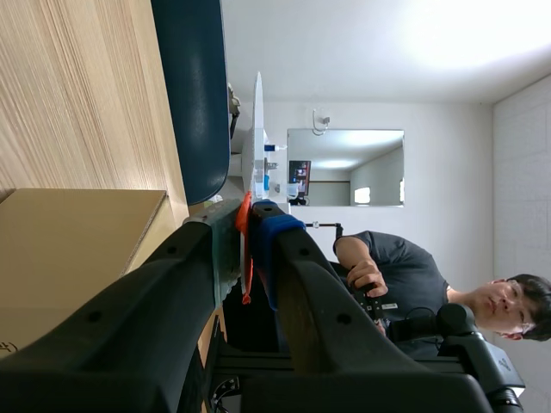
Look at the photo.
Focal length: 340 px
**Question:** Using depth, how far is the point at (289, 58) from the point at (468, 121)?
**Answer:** roughly 1522 mm

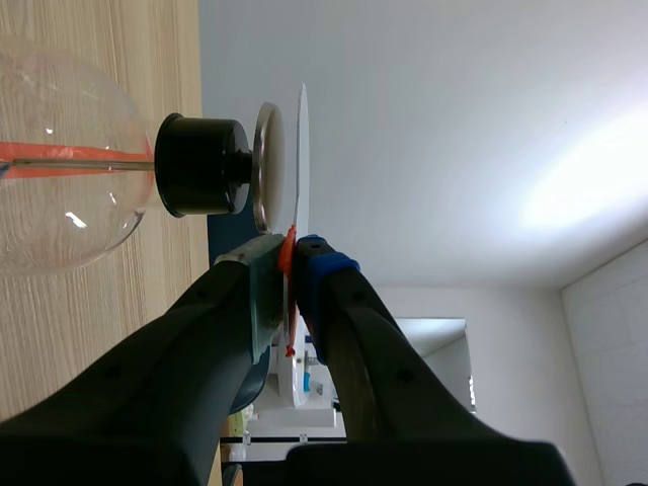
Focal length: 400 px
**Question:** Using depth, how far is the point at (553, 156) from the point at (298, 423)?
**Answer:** roughly 1920 mm

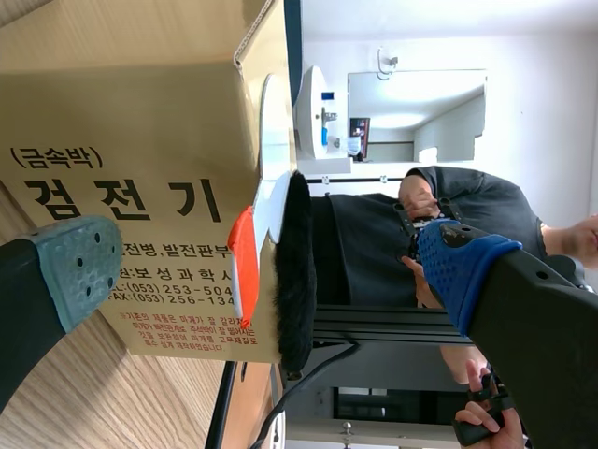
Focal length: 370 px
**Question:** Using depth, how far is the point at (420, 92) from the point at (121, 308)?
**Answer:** roughly 2727 mm

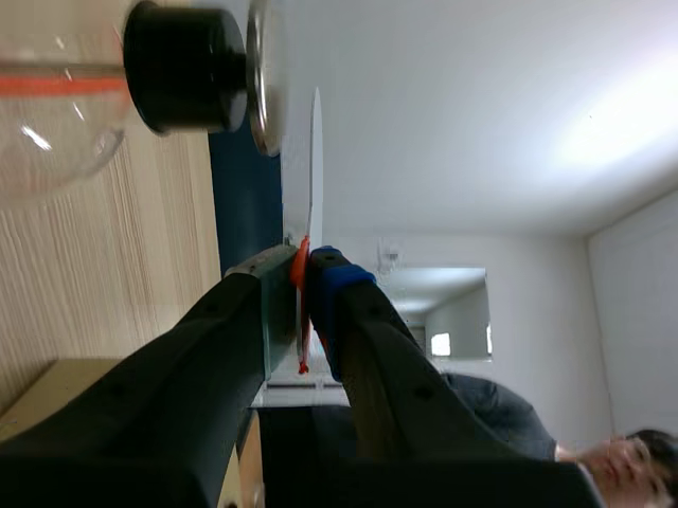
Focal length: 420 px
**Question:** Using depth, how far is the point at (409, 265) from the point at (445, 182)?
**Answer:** roughly 807 mm

